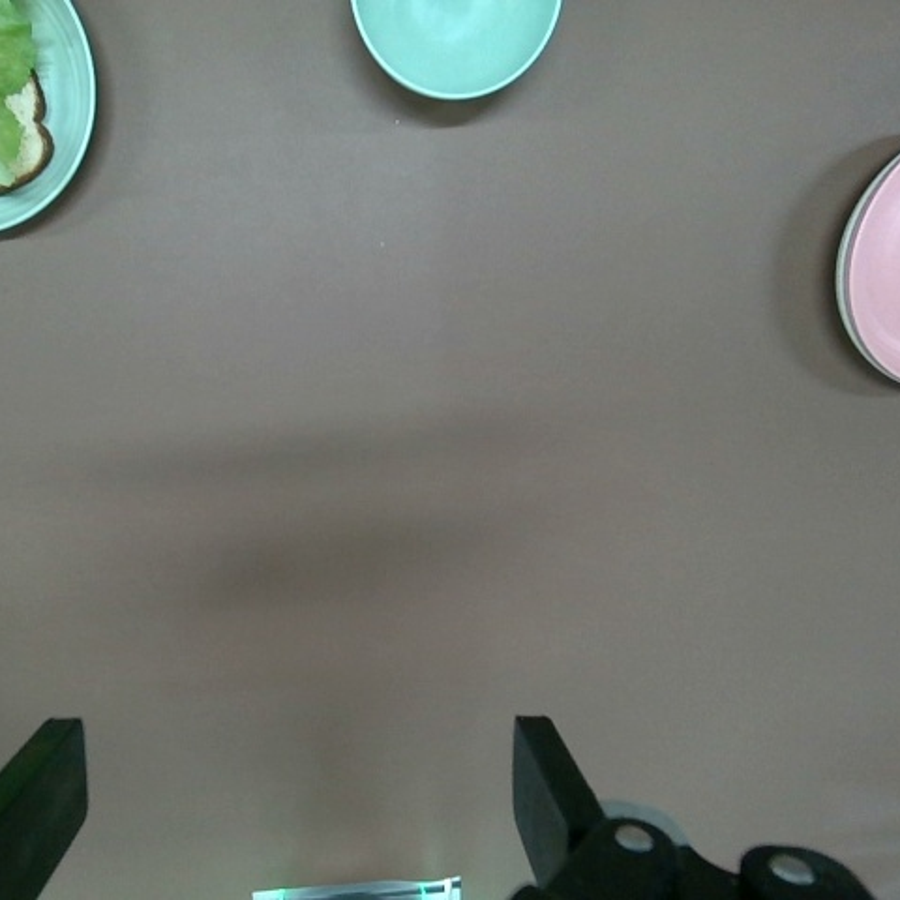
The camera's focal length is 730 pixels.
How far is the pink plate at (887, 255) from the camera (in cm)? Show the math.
True span ~ 15.3 cm
Opposite edges: (887, 165), (887, 375)
Span in pixels = 375 - 165 = 210 px
Depth = focal length * true span / span in pixels = 730 * 15.3 / 210 = 53.2 cm
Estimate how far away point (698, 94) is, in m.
0.518
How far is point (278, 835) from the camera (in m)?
0.657
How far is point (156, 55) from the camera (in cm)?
50.1
